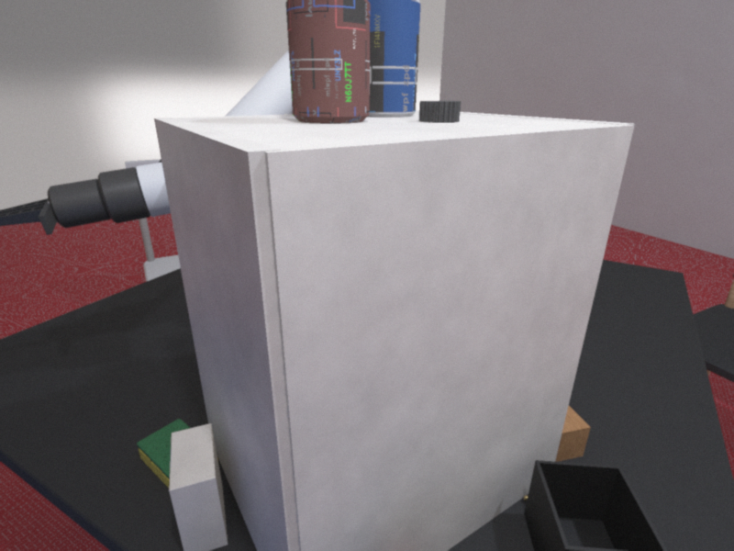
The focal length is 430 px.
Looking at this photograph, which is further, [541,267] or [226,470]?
[226,470]

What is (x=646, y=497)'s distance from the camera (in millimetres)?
515

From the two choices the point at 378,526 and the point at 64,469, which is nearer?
the point at 378,526

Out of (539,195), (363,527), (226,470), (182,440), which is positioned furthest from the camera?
(226,470)

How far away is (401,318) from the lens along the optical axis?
300 millimetres

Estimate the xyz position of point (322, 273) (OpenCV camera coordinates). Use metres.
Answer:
(-0.026, -0.001, 0.252)

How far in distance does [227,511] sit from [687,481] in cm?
55.5

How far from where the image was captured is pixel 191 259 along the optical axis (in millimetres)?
415

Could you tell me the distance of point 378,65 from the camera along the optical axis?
1.406ft

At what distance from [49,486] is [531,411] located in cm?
57.2

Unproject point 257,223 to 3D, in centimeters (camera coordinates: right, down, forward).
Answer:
(-5.6, -2.7, 22.4)

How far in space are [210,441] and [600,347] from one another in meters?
0.697

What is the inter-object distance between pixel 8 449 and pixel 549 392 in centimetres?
68.8

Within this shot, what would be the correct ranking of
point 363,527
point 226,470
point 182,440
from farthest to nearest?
point 226,470, point 182,440, point 363,527

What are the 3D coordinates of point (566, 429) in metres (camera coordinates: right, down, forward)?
(0.252, 0.194, 0.549)

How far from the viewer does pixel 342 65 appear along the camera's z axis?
351mm

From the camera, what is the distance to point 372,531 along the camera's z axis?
1.206 ft

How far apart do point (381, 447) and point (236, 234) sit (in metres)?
0.196

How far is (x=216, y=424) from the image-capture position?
517 mm

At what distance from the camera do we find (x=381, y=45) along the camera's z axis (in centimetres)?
42.1

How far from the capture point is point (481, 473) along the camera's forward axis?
438mm

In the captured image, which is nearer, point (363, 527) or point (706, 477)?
point (363, 527)

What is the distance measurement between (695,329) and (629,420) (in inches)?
14.96
